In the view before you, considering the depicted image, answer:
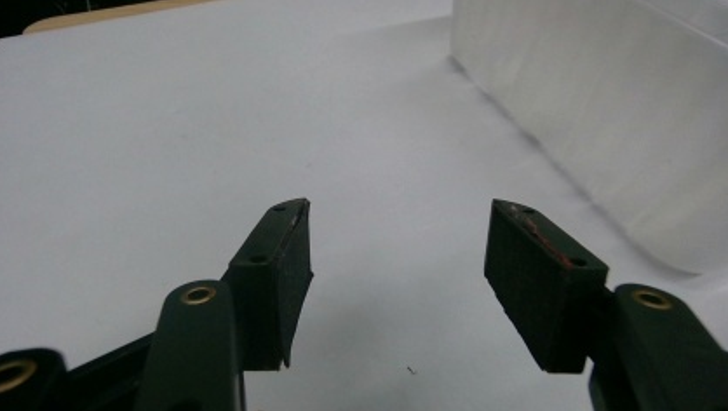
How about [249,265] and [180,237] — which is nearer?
[249,265]

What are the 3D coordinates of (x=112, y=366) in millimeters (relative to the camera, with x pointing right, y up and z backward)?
(-42, -27, -62)

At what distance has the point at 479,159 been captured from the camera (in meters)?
0.225

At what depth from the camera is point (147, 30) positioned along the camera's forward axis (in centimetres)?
31.8

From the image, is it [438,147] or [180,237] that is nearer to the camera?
[180,237]

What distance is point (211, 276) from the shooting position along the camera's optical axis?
17.7cm

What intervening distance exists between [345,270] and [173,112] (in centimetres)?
16.8

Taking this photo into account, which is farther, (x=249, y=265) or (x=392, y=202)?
(x=392, y=202)

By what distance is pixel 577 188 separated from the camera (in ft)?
0.692

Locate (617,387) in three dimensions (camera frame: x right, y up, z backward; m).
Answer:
(0.044, -0.031, -0.065)

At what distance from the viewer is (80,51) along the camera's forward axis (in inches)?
11.72

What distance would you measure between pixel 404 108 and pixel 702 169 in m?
0.158

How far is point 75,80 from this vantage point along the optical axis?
27.3cm

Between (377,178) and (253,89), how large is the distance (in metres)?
0.120

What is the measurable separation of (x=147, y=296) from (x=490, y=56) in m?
0.240

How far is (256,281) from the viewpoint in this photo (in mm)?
71

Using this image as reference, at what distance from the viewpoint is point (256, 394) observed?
0.474 feet

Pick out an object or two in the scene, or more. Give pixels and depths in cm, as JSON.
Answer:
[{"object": "container wall", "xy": [605, 112], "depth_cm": 18.6}]
